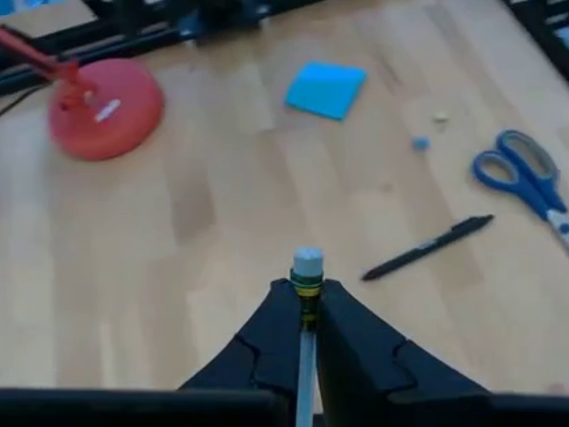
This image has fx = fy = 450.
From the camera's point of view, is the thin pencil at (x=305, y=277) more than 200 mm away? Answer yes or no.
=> No
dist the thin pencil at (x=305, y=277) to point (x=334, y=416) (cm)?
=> A string stretched from the thin pencil at (x=305, y=277) to point (x=334, y=416) would measure 3.1 cm.
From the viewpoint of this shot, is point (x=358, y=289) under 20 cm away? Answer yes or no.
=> No
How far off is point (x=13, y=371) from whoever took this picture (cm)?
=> The depth of point (x=13, y=371) is 42.6 cm.
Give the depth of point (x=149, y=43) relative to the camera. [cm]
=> From where the picture was taken, point (x=149, y=43) is about 60.9 cm away.
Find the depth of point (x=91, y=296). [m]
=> The depth of point (x=91, y=296) is 0.456 m.
